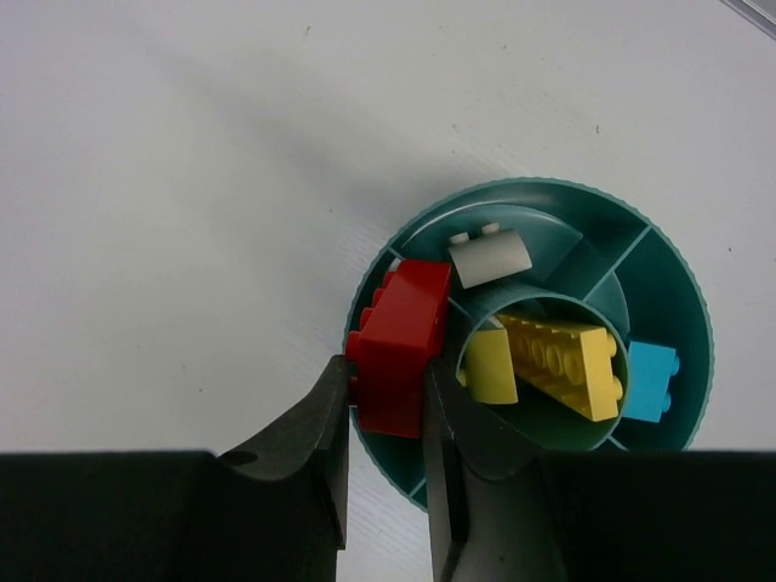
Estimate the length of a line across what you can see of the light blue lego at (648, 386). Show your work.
Real size ≈ 3.2 cm
Edges: (642, 420), (656, 344)
Apparent size = √((656 - 642)² + (420 - 344)²) = 77 px
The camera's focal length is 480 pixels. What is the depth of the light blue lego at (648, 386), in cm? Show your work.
Depth = focal length × real size / apparent size = 480 × 3.2 / 77 = 19.9 cm
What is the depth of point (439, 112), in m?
0.274
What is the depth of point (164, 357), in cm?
29.2
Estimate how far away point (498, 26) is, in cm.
26.9
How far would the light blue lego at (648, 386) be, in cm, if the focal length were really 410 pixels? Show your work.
Depth = focal length × real size / apparent size = 410 × 3.2 / 77 = 17.0 cm
